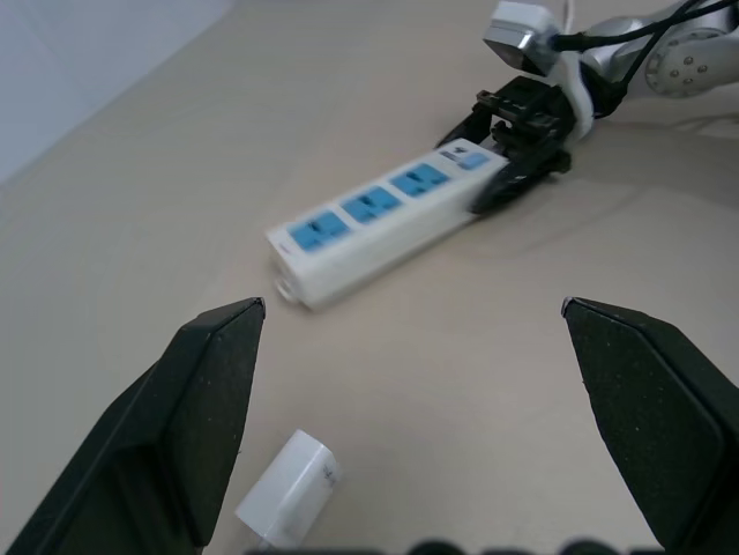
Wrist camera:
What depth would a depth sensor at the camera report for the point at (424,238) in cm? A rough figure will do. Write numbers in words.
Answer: thirty-two centimetres
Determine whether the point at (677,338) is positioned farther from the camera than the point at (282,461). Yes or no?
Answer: no
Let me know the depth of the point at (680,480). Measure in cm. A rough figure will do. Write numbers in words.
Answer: seven centimetres
